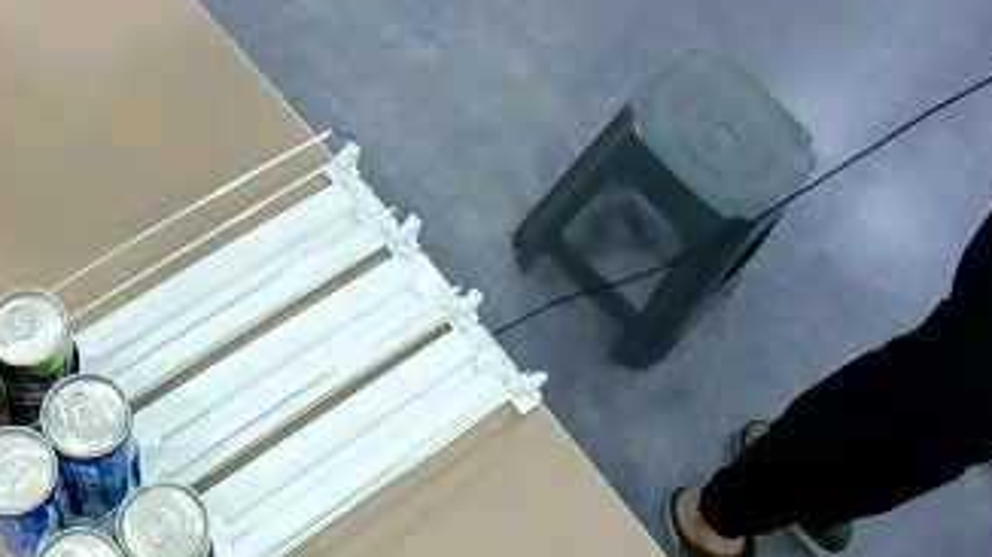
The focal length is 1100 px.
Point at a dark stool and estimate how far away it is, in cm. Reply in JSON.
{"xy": [704, 144], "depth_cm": 152.6}
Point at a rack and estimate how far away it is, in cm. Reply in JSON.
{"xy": [299, 360], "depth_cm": 78.6}
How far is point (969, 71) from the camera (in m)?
2.30
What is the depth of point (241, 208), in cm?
82.7
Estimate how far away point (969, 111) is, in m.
2.25
